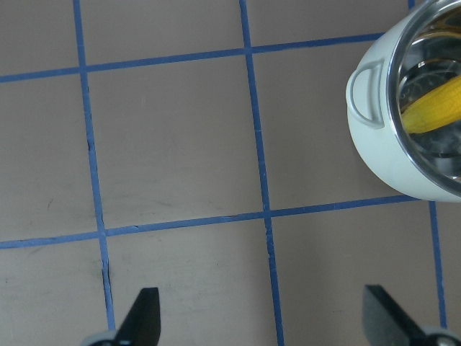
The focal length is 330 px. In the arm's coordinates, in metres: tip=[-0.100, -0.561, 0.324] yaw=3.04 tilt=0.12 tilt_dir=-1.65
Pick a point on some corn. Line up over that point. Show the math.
Corn: at (434, 111)
Spot straight below the gripper: (242, 217)
Error right in the image ≈ 0.226 m
Error up in the image ≈ 0.133 m
Image right, in the arm's axes = (cos(yaw), sin(yaw)) = (cos(3.04), sin(3.04)) = (-0.995, 0.101)
Image up, in the arm's axes = (-sin(yaw), cos(yaw)) = (-0.101, -0.995)
Move = error right × image right + error up × image up = 0.226 × (-0.995, 0.101) + 0.133 × (-0.101, -0.995) = (-0.238, -0.110) m
Target = tip + move = (-0.100, -0.561) + (-0.238, -0.110) = (-0.338, -0.671) m
Length of the move = √((-0.238)² + (-0.110)²) = 0.262 m
Lined up before the move (within 0.02 m)? 0.262 ≥ 0.02, so no
